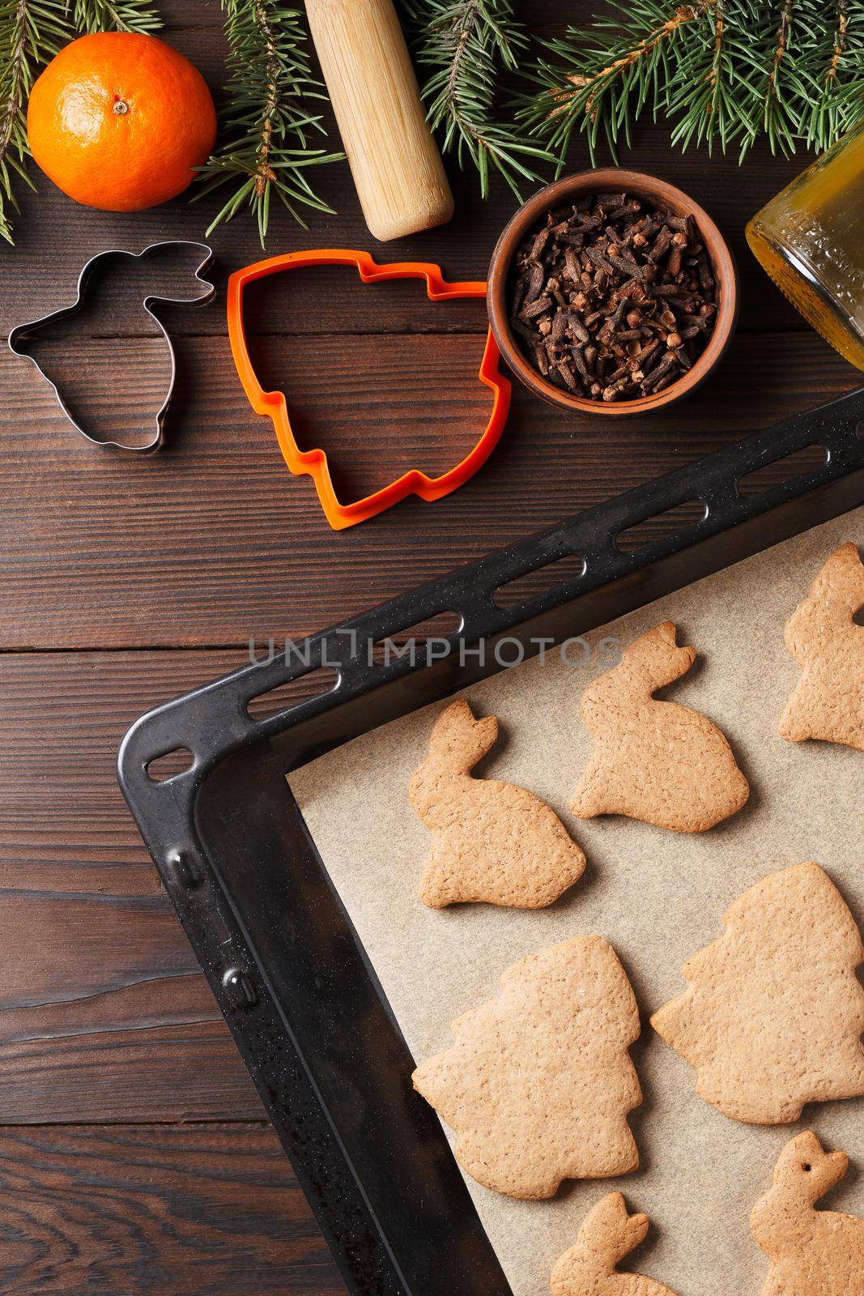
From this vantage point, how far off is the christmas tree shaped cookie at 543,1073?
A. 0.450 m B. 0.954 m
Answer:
A
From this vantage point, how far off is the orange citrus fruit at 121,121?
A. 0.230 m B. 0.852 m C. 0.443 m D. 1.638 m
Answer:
C
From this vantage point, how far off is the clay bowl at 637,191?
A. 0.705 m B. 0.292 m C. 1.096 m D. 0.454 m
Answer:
D
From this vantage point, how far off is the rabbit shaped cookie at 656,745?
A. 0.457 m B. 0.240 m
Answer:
A
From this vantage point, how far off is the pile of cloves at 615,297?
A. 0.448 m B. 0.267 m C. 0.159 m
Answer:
A
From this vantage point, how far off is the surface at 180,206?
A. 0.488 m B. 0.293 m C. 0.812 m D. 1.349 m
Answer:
A
